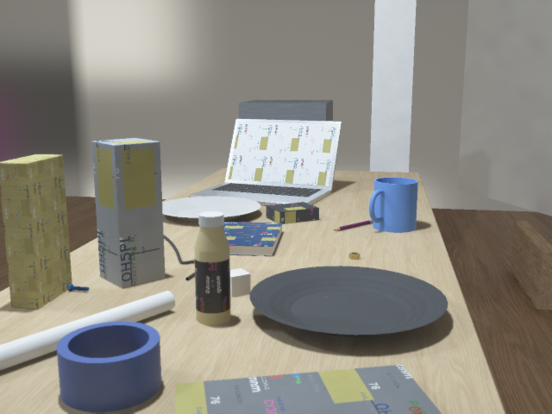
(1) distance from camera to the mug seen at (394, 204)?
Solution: 118.7cm
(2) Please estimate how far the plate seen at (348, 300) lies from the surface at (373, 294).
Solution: 4.4cm
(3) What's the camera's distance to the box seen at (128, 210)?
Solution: 86.7cm
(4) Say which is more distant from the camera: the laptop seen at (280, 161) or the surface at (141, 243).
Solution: The laptop seen at (280, 161)
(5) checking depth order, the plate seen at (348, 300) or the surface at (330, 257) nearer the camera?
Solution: The plate seen at (348, 300)
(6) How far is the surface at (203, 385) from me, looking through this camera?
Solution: 56.8cm
